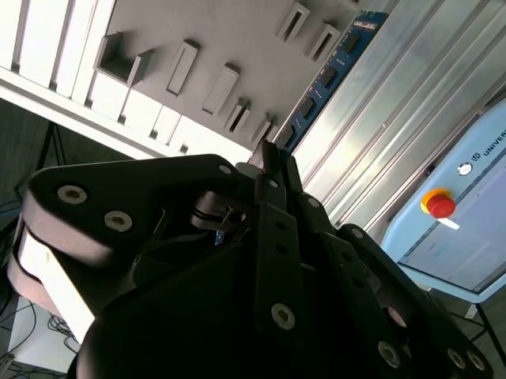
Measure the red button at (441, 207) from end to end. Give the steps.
Real span ≈ 2.7 cm
Edges: (441, 194), (441, 217)
Apparent span = 217 − 194 = 23 px
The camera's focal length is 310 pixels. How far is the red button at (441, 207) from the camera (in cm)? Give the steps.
Distance = focal length × real span ÷ apparent span = 310 × 2.7 ÷ 23 = 36.4 cm
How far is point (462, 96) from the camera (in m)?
0.354
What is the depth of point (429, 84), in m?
0.347
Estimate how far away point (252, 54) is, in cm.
32.4
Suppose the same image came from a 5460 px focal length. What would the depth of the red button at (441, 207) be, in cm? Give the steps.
Distance = focal length × real span ÷ apparent span = 5460 × 2.7 ÷ 23 = 641.0 cm
